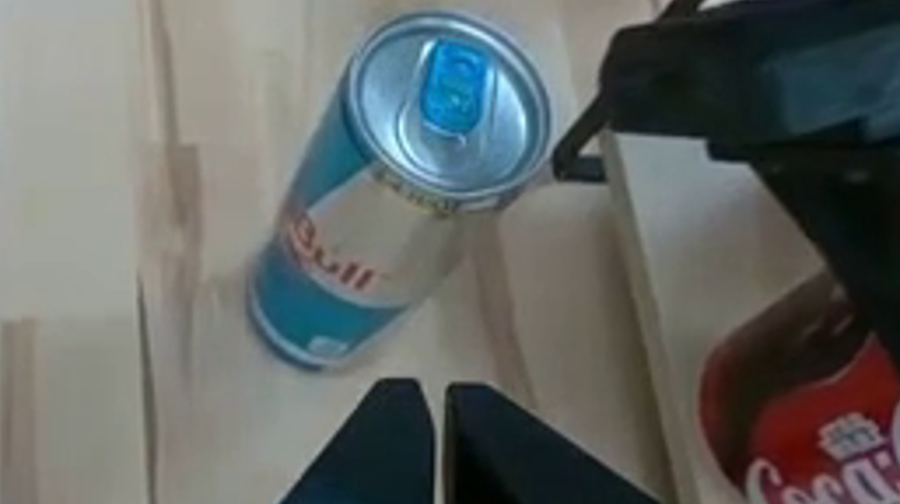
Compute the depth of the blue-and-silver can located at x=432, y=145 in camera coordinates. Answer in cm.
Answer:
27
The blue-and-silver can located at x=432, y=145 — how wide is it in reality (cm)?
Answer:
5
